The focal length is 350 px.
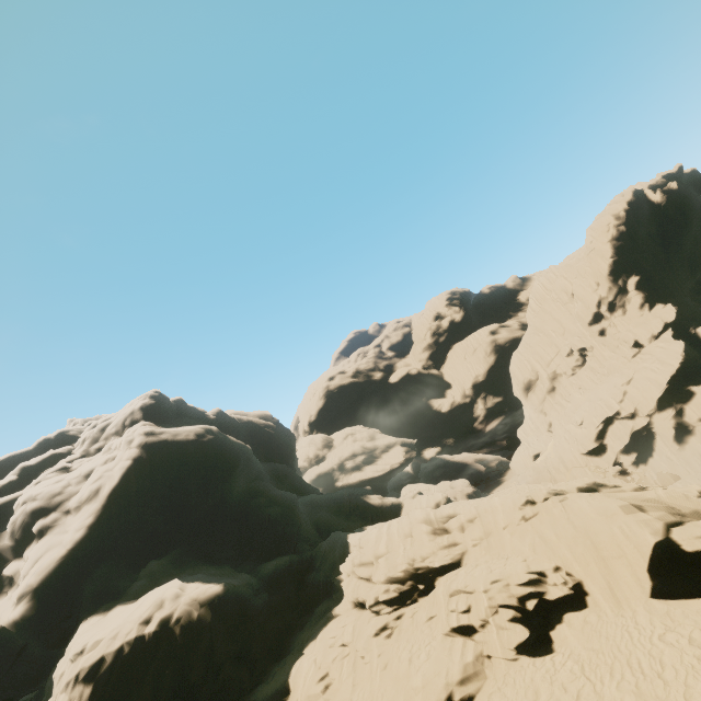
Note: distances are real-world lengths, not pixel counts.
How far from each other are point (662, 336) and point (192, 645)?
6168 cm

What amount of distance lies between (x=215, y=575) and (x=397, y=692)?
18180 mm

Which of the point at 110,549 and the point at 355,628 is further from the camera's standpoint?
the point at 110,549

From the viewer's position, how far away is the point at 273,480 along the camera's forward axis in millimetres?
51438

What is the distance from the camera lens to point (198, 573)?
27078mm

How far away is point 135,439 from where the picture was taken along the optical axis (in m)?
38.4

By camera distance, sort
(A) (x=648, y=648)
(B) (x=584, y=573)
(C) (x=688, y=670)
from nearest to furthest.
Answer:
1. (C) (x=688, y=670)
2. (A) (x=648, y=648)
3. (B) (x=584, y=573)

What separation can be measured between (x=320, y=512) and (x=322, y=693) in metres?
26.2

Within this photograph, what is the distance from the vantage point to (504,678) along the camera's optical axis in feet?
43.0

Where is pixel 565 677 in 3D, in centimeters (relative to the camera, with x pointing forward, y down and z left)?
(1186, 1106, -728)

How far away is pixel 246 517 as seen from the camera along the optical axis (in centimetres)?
3553

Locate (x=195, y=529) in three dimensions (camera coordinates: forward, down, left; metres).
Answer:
(33.06, 16.89, 14.62)

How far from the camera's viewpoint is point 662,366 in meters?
44.6

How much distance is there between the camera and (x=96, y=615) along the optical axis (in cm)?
2294

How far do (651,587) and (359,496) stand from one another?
3918 centimetres

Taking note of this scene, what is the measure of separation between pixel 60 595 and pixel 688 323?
73038 mm

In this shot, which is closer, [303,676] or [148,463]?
[303,676]

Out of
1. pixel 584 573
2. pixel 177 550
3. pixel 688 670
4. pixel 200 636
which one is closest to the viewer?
pixel 688 670

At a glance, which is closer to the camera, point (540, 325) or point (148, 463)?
point (148, 463)

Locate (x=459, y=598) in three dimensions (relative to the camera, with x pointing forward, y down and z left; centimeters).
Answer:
(1703, 1205, -530)

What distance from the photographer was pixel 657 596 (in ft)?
42.1

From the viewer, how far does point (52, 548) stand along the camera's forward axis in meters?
27.8

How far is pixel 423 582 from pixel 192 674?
518 inches
